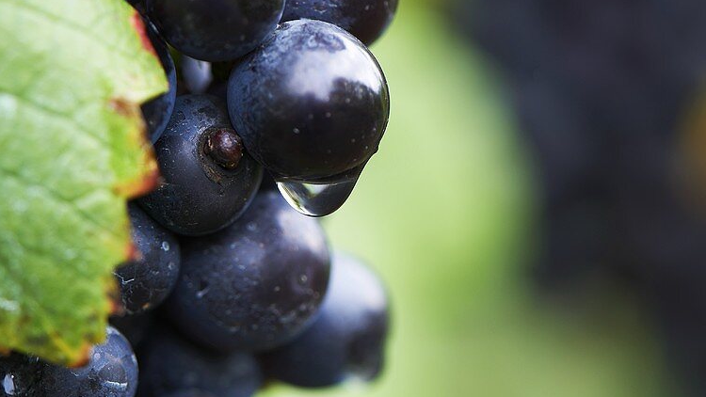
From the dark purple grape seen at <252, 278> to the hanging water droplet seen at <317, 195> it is 0.4 in.
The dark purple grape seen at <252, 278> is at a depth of 5.2 in.
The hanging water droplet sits 4.9 in from the camera.
